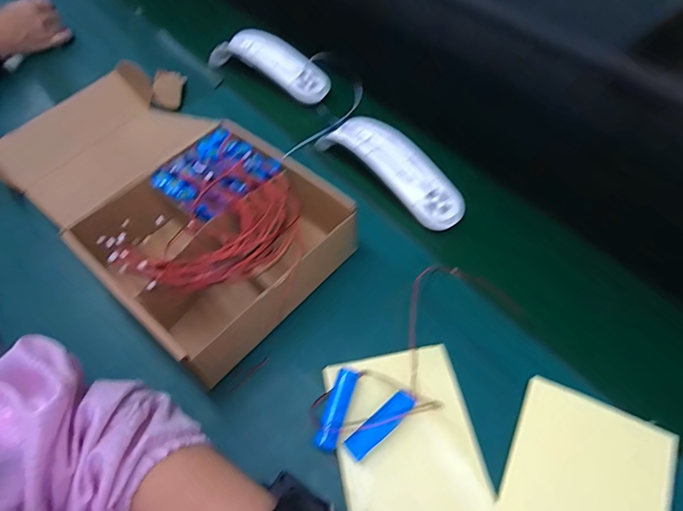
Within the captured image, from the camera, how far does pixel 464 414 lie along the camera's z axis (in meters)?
0.362

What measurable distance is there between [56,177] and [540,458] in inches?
24.08

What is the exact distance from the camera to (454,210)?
1.531 ft

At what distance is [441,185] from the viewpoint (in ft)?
1.559

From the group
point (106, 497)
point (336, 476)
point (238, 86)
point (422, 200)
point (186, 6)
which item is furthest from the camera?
point (186, 6)

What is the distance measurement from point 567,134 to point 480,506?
0.609 metres

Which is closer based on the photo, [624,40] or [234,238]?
[234,238]

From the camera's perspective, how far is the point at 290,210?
0.386 m

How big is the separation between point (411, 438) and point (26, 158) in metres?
0.554

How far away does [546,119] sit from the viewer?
72.4 cm

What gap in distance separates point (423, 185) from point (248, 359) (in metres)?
0.258

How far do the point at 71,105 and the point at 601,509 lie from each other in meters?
0.715

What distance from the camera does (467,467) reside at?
0.340 m

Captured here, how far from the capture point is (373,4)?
1.889 metres

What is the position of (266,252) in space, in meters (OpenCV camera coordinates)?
(-0.066, -0.003, 0.372)

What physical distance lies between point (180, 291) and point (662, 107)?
0.726 metres

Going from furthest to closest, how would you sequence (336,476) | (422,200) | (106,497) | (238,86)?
(238,86) → (422,200) → (336,476) → (106,497)

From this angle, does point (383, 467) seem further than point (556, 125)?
No

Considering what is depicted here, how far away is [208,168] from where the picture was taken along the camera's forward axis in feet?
1.430

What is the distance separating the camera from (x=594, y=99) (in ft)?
2.280

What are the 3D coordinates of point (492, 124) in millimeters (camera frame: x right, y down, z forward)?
(252, -220, 741)

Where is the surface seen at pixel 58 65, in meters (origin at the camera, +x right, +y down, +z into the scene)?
(-0.469, -0.315, 0.698)

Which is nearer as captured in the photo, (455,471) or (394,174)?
(455,471)
